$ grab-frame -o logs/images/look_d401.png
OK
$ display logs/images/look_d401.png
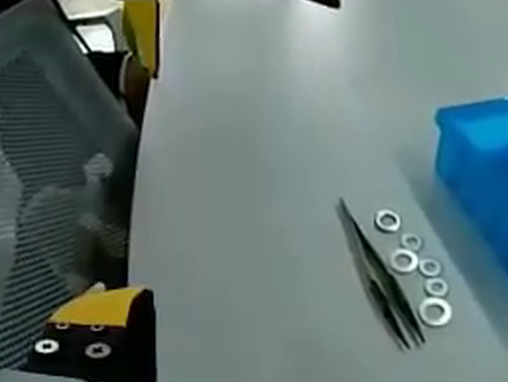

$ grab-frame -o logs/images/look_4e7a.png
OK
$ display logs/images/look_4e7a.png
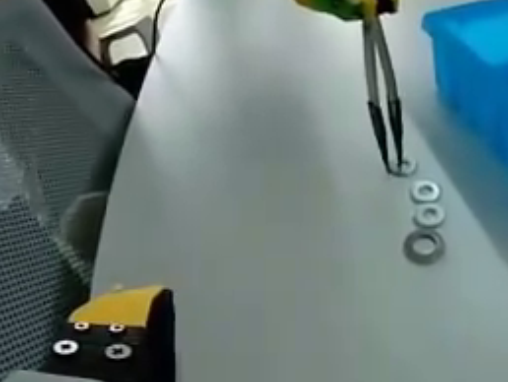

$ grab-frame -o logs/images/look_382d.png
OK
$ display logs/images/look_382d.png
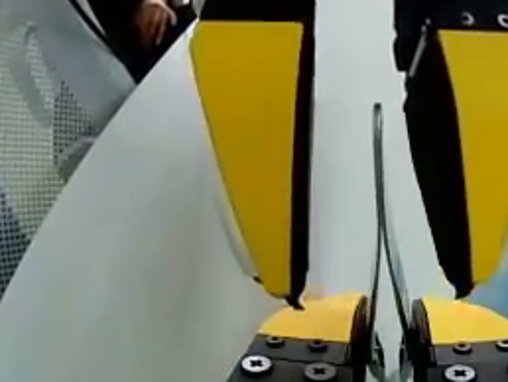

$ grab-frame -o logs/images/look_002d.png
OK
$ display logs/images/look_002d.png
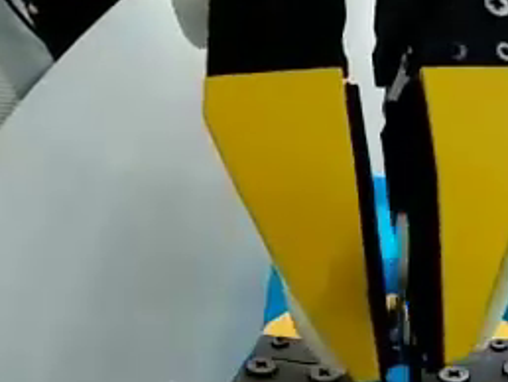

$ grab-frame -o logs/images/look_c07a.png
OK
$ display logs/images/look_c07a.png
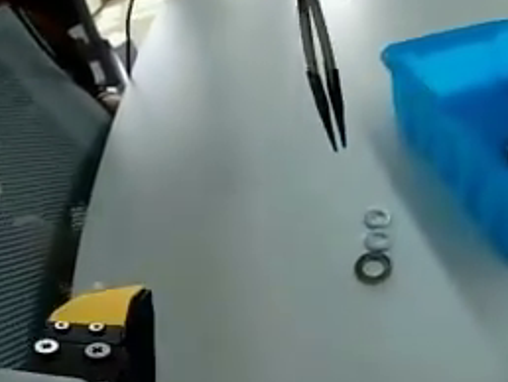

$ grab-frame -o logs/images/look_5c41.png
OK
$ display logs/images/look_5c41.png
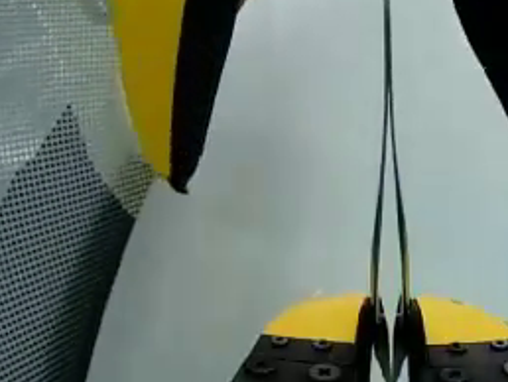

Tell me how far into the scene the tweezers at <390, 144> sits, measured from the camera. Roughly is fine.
24 centimetres
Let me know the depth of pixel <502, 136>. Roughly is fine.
22 centimetres
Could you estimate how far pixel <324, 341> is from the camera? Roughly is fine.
9 centimetres
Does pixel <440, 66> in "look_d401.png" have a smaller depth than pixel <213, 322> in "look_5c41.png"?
No
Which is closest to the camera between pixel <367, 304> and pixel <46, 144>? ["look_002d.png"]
Pixel <367, 304>
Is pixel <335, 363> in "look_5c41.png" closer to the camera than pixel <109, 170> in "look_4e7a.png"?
Yes
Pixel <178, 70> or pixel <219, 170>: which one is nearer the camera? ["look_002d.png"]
Pixel <219, 170>
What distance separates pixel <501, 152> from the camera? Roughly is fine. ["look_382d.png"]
6 centimetres
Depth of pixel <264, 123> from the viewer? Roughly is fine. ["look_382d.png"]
7 centimetres
